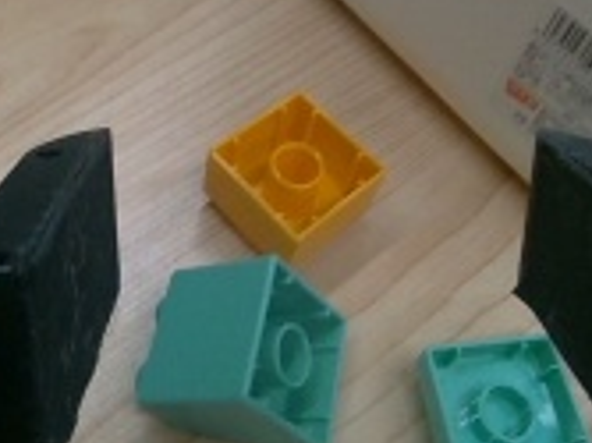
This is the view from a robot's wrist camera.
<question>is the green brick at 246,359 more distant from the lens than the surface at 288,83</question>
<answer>nope</answer>
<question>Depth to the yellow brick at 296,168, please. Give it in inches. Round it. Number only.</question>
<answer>8</answer>
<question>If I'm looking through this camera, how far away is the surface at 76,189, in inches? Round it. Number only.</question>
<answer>3</answer>
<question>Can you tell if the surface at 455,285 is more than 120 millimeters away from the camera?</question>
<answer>yep</answer>
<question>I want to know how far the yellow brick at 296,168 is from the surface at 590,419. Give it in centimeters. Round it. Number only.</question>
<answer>9</answer>
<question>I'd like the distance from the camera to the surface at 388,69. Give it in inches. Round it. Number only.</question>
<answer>9</answer>
